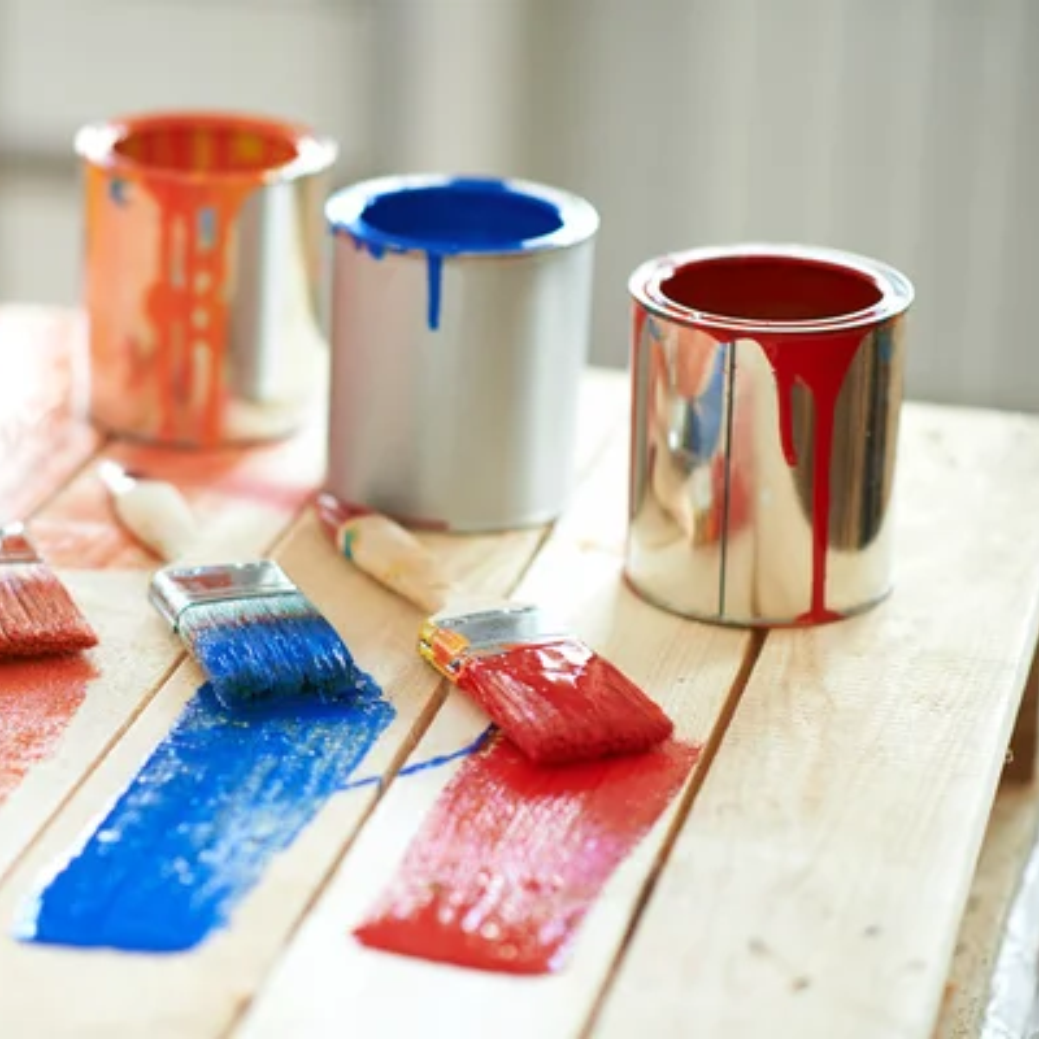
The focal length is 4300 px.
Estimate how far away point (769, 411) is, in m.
1.64
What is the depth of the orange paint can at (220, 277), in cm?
180.5
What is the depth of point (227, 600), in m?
1.61
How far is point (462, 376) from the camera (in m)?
1.72
